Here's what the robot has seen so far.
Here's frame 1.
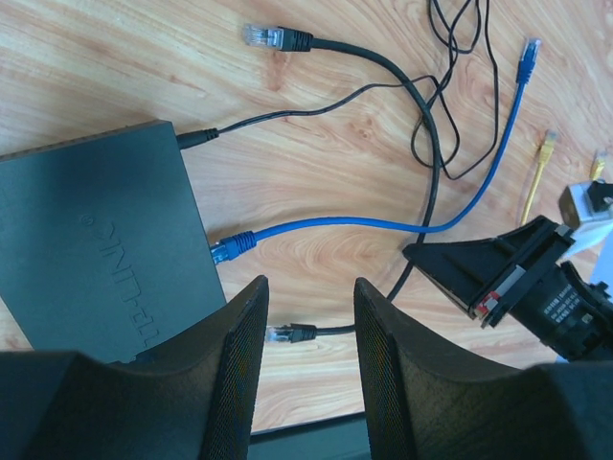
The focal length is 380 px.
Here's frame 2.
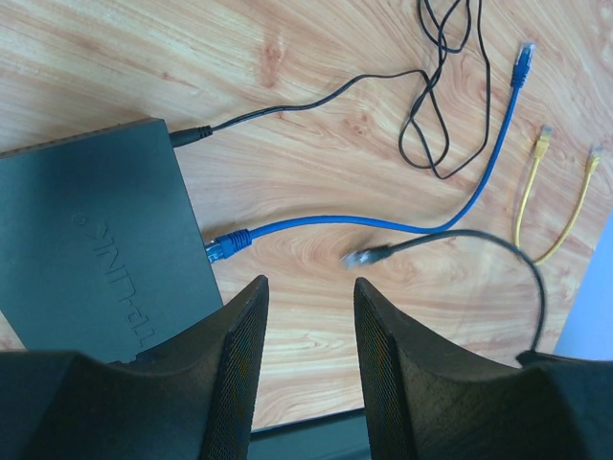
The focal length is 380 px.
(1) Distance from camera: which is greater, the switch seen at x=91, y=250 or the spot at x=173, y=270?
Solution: I think the spot at x=173, y=270.
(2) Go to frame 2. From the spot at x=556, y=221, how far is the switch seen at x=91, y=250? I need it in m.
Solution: approx 0.63 m
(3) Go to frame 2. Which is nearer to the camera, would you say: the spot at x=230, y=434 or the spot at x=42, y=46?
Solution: Pretty sure it's the spot at x=230, y=434.
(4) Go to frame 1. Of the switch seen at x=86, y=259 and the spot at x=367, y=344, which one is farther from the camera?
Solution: The switch seen at x=86, y=259 is further away.
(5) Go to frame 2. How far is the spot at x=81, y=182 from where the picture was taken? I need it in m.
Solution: Close to 0.17 m.
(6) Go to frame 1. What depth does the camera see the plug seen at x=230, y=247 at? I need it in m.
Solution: 0.24 m from the camera.
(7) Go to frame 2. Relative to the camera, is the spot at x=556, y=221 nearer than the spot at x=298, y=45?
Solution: no
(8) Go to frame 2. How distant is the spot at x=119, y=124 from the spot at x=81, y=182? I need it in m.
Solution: Approximately 0.04 m.
